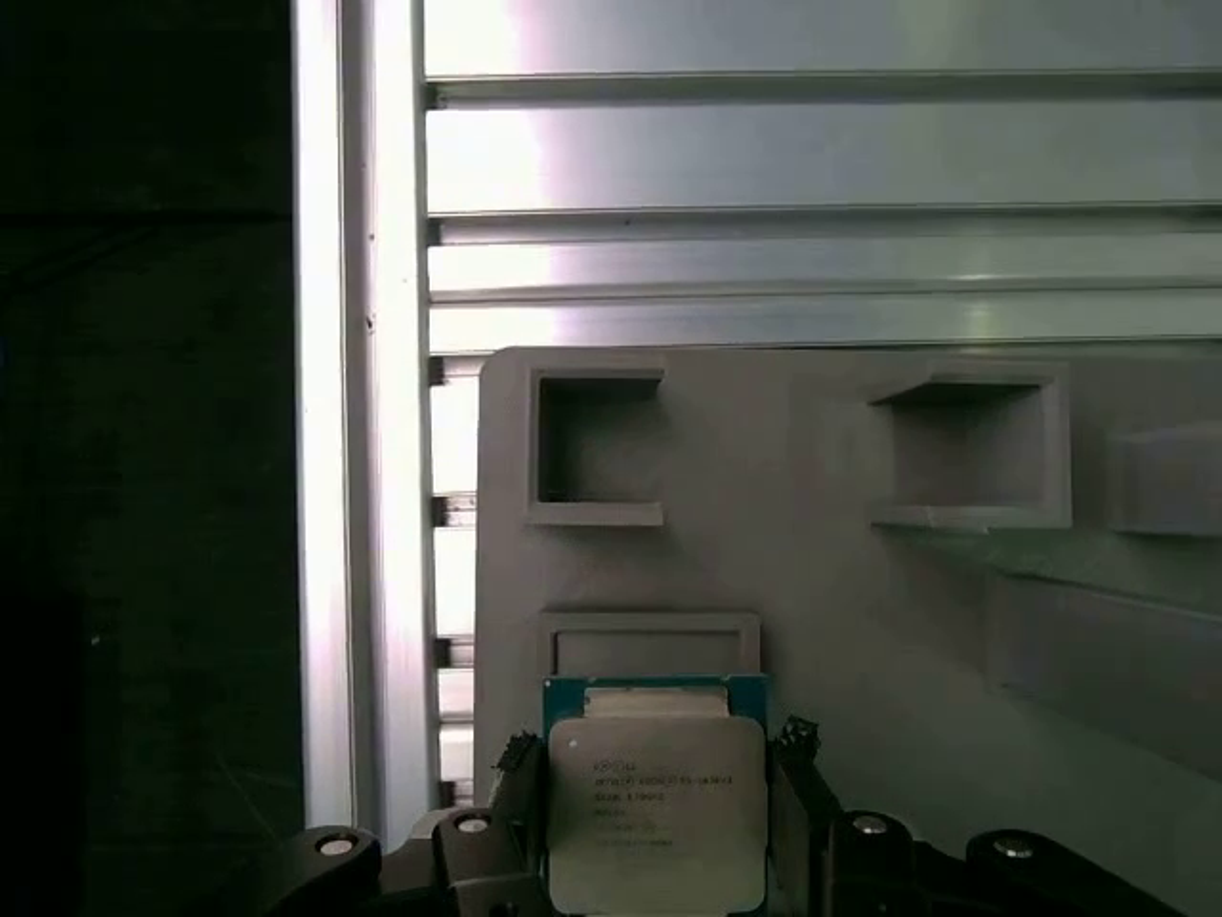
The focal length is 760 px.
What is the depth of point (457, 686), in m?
0.213
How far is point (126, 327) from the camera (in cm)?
104.4
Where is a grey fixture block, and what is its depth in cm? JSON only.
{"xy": [978, 425], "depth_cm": 20.1}
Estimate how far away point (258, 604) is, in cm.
103.2
